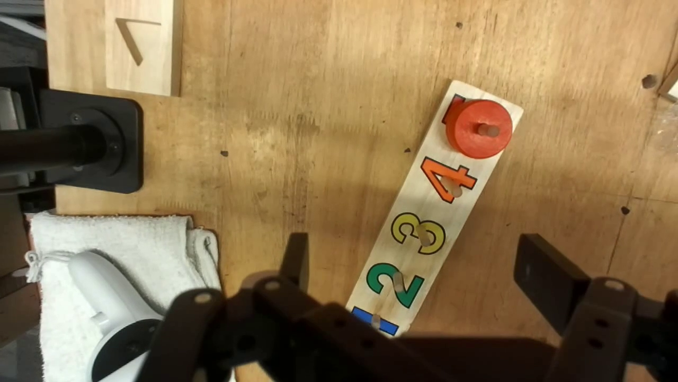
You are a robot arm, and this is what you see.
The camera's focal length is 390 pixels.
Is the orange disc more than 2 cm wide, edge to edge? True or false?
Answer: true
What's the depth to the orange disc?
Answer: approximately 24.6 cm
